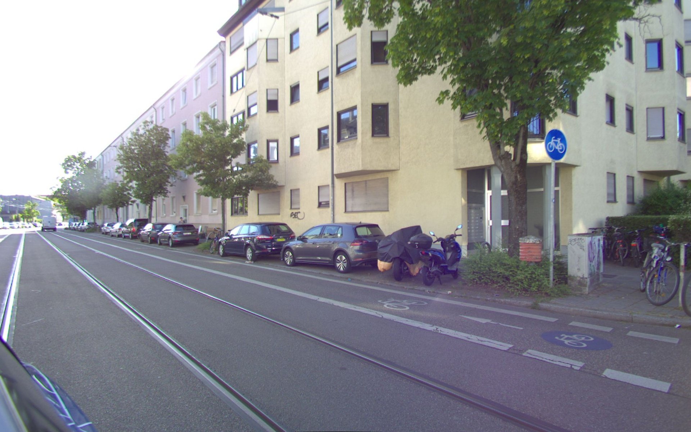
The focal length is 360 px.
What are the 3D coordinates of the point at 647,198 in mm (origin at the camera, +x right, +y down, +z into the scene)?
(11434, -600, 13335)

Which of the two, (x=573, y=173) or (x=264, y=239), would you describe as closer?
(x=573, y=173)

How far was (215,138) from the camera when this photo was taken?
17.6 meters

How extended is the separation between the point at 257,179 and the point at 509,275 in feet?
43.5

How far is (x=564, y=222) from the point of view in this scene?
37.2 feet

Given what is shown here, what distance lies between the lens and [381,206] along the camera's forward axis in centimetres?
1419

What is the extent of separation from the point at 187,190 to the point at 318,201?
61.7ft

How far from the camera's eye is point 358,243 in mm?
10232

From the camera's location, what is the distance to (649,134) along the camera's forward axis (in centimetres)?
1427

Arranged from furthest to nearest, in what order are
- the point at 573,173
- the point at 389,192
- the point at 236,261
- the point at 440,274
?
the point at 236,261, the point at 389,192, the point at 573,173, the point at 440,274

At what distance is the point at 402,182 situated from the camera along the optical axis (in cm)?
1336

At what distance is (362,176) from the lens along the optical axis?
14907 millimetres

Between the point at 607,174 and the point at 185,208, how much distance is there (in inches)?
1176

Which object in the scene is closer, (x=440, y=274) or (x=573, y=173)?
(x=440, y=274)

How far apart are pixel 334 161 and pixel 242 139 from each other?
6.37m

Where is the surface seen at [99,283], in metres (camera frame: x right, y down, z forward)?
(-6.15, 1.71, 9.18)

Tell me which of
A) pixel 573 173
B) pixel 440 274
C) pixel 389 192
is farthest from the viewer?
pixel 389 192

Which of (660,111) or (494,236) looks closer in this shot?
(494,236)

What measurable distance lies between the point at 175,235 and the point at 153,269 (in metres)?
11.5

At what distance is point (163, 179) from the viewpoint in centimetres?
2928

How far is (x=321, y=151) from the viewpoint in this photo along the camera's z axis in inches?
669

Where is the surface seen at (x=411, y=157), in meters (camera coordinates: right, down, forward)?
(2.59, -2.04, 13.06)

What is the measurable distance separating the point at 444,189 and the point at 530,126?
469 cm
